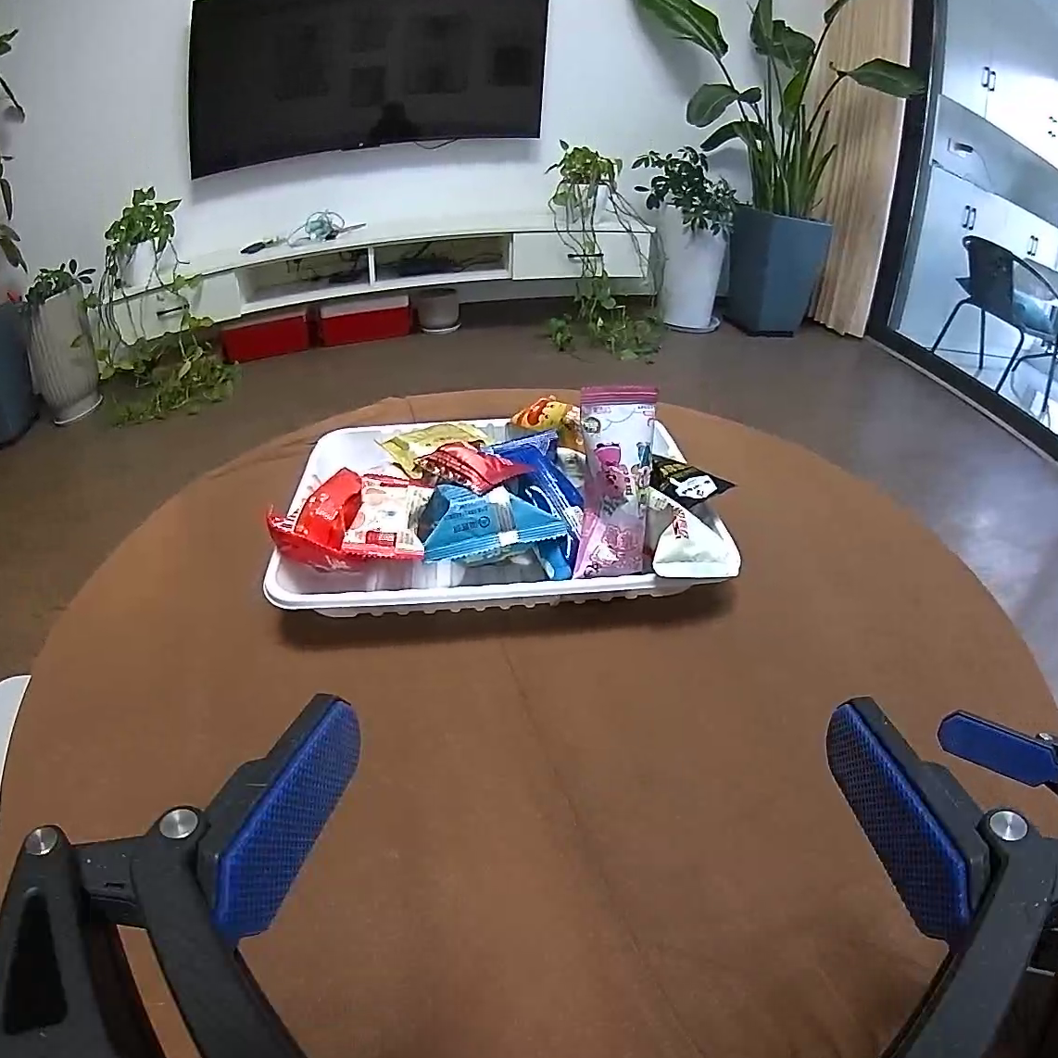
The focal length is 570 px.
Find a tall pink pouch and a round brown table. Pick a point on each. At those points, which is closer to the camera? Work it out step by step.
Tall pink pouch: pixel (615, 493), depth ≈ 39.6 cm
Round brown table: pixel (573, 873), depth ≈ 27.0 cm
Comparison: 27.0 < 39.6
Closer to the camera: round brown table
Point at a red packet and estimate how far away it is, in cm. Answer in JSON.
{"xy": [323, 525], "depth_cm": 38.1}
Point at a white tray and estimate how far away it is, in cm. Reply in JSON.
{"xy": [509, 599], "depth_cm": 40.8}
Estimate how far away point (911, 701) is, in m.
0.37
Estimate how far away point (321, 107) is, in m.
1.47
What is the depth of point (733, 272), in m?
2.41
